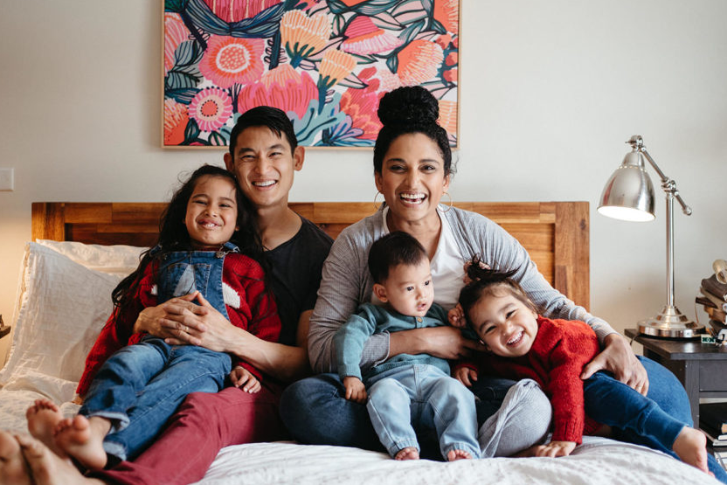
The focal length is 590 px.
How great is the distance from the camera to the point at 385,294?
1.53 metres

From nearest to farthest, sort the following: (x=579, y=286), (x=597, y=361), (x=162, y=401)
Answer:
(x=162, y=401)
(x=597, y=361)
(x=579, y=286)

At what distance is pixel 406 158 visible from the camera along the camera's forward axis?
1579 millimetres

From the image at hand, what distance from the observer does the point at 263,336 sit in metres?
1.62

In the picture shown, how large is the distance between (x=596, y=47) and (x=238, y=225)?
157 centimetres

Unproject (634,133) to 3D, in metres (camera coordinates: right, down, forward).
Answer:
(1.06, -0.43, 2.32)

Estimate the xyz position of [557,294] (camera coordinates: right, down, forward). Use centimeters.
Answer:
(54, 15, 166)

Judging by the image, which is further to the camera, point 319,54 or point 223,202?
point 319,54

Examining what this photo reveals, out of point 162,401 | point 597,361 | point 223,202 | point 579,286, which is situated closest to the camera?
point 162,401

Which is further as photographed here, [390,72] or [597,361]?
[390,72]

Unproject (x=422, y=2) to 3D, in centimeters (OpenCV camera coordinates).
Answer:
(23, -93, 228)

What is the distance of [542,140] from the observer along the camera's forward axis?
2325 millimetres

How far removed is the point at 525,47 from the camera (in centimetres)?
232

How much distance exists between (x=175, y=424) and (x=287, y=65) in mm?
1565

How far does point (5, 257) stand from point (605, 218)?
2411mm

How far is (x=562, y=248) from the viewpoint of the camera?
7.34 ft

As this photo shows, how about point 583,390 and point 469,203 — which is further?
point 469,203

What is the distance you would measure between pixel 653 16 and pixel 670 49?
0.15m

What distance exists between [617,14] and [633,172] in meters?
0.79

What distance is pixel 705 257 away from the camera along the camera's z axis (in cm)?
235

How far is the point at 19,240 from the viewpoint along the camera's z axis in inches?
92.9

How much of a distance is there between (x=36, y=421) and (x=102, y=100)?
167 cm

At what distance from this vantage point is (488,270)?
1597 mm
